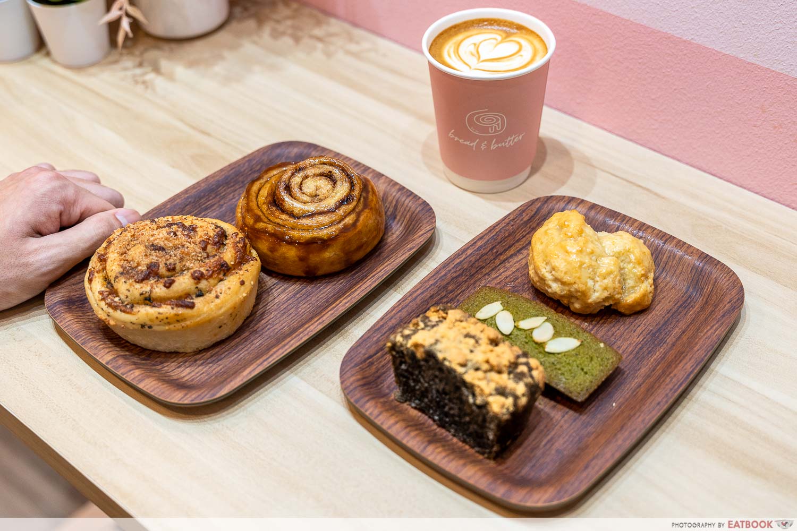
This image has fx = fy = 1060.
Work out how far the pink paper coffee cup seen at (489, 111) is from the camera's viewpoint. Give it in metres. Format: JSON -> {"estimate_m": 0.657}
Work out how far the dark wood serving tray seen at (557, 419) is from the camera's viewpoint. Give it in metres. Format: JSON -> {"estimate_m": 0.577}
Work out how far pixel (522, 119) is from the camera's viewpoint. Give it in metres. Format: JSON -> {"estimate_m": 0.670}
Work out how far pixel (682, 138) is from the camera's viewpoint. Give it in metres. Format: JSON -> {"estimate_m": 0.730}
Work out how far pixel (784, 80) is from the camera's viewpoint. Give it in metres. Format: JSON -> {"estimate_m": 0.655}
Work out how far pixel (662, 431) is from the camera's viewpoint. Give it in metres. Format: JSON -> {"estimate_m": 0.580}
